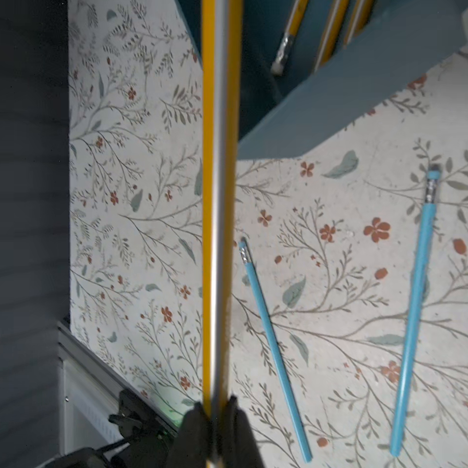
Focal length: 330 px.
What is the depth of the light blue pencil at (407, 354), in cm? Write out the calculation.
True span ≈ 19.0 cm
Edge pixels: (393, 455), (434, 168)
Span in pixels = √((434 − 393)² + (455 − 168)²) = 290 px
Distance from the camera = focal length × true span ÷ span in pixels = 330 × 19.0 ÷ 290 = 21.6 cm
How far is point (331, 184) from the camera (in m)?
0.249
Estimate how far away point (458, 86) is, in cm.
19.4
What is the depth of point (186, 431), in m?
0.077
